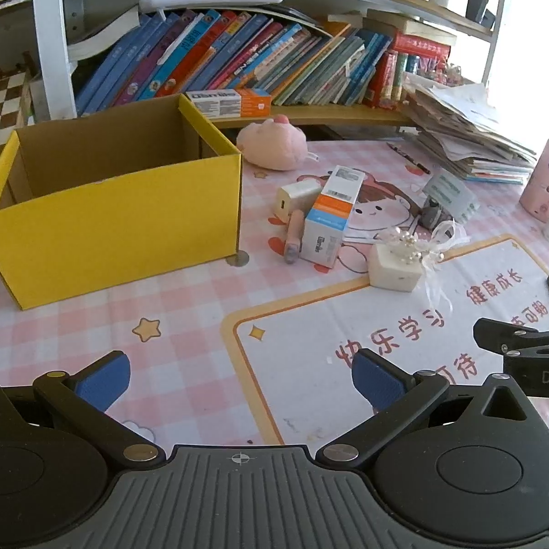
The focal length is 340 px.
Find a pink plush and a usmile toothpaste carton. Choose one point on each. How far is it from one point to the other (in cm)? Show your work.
Pink plush: at (274, 145), depth ~ 45.6 cm
Usmile toothpaste carton: at (329, 215), depth ~ 33.9 cm
Gap in the image plane ~ 12.8 cm
Depth gap = 45.6 - 33.9 = 11.7 cm
Distance = sqrt(gap in the image plane**2 + depth gap**2) = sqrt(12.8**2 + 11.7**2) = 17.3 cm
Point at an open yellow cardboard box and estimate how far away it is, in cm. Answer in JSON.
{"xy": [112, 225], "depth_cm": 27.7}
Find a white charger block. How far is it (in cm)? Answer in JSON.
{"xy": [298, 196], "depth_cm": 38.3}
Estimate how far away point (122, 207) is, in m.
0.269
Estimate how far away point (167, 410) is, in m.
0.242
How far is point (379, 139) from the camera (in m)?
0.696
